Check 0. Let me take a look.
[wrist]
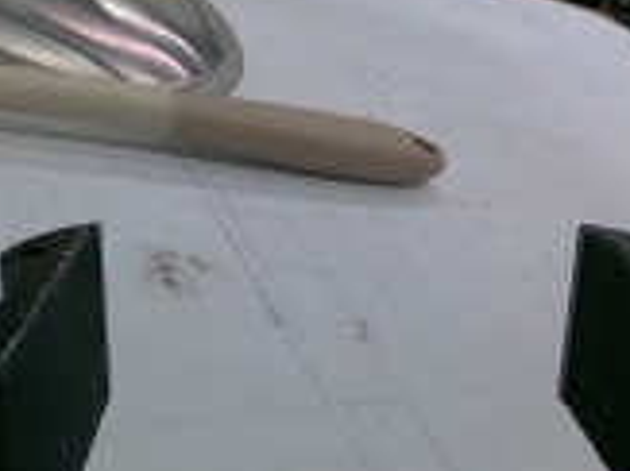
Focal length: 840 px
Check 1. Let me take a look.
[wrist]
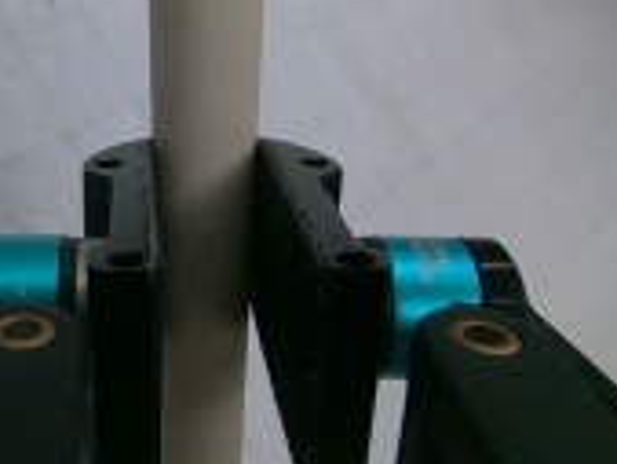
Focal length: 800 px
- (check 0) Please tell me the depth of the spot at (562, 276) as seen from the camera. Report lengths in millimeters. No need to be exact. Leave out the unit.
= 320
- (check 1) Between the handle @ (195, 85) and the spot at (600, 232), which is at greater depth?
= spot at (600, 232)
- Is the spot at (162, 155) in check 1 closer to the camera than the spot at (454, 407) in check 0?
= yes
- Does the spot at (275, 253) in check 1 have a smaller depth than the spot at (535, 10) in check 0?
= yes
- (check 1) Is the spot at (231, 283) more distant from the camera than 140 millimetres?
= no
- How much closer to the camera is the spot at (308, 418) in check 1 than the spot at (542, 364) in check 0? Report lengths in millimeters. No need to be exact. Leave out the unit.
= 183
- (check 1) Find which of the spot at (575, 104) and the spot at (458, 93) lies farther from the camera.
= spot at (575, 104)
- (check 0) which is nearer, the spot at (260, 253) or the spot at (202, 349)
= spot at (202, 349)
